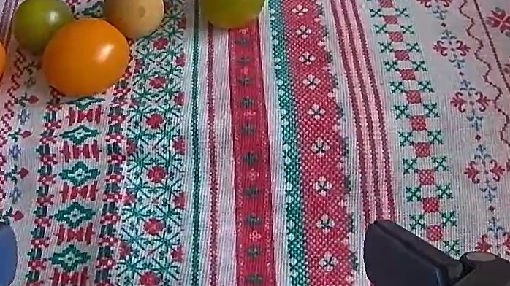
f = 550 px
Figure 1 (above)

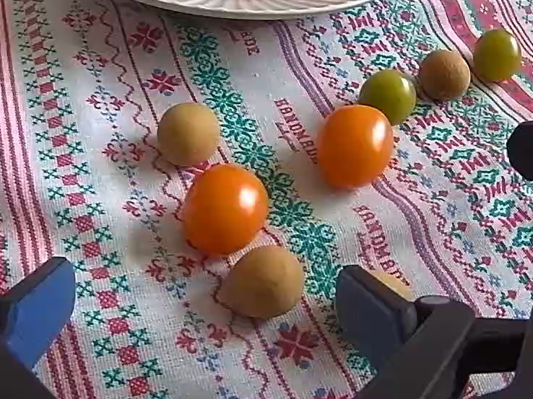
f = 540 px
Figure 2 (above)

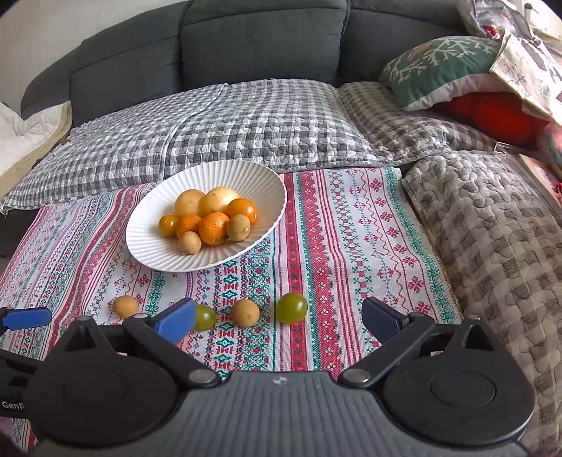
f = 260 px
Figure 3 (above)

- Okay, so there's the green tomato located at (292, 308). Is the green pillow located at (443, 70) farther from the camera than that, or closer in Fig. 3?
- Farther.
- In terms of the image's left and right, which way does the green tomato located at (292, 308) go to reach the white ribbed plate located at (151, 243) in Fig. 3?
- Left.
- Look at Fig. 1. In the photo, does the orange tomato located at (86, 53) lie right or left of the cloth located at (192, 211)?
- Left.
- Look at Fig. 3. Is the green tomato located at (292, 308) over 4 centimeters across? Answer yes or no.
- No.
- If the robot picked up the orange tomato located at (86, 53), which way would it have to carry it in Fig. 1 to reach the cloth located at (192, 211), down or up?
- Down.
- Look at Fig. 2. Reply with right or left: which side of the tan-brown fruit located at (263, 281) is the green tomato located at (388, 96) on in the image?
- Right.
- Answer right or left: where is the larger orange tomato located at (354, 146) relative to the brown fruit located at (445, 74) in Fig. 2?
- Left.
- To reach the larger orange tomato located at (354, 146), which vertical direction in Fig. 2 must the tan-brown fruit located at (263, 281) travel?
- Up.
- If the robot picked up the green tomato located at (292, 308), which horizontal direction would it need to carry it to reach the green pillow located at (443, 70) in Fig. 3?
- Right.
